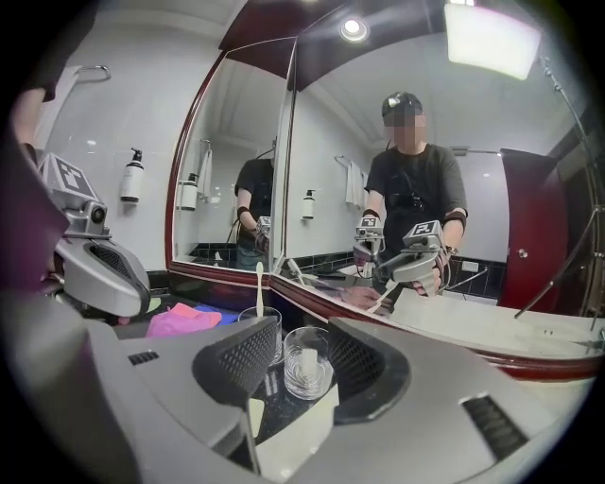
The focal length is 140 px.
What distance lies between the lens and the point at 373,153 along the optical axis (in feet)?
4.721

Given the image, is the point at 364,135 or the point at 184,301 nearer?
the point at 184,301

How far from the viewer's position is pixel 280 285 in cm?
31.9

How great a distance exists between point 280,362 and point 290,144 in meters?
0.906

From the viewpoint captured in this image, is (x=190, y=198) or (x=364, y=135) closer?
(x=190, y=198)

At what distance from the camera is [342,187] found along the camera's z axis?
3.584 ft

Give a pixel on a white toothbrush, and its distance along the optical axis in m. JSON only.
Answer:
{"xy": [259, 270], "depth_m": 0.290}

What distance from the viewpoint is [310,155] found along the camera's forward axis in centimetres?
80.6

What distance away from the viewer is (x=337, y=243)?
1118 millimetres

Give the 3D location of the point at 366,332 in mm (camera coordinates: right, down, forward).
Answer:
(38, 53, 74)

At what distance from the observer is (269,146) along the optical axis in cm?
163.0

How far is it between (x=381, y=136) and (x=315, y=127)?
101.1cm

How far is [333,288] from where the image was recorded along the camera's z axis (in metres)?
0.573

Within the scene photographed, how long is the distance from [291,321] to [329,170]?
99.6 cm

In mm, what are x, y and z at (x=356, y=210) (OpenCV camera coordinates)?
(508, -328, 1302)

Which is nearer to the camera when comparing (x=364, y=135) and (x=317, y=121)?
(x=317, y=121)

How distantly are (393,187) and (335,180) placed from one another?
477 millimetres

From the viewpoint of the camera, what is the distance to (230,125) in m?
1.165
